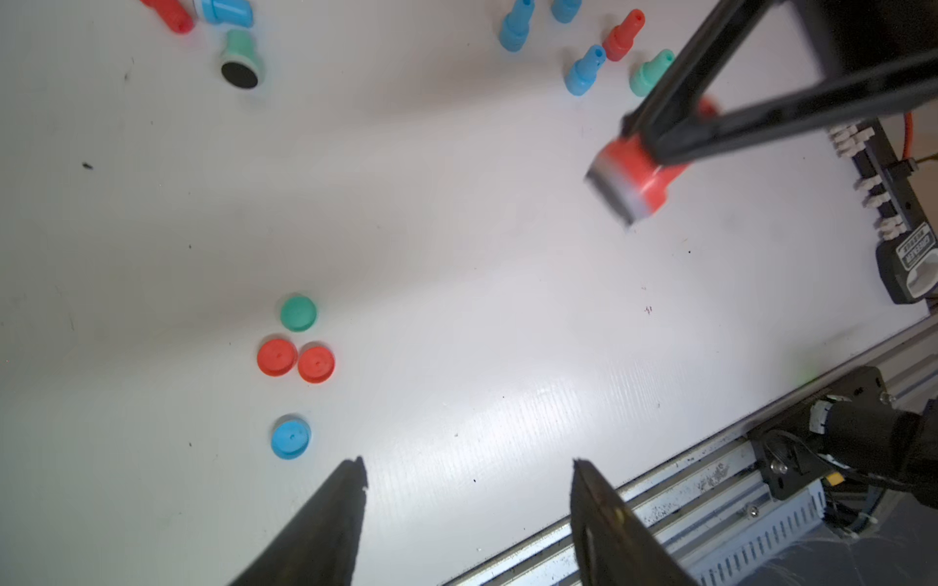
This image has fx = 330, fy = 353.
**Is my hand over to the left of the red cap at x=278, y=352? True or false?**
False.

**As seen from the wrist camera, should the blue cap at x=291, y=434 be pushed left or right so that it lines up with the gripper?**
Right.

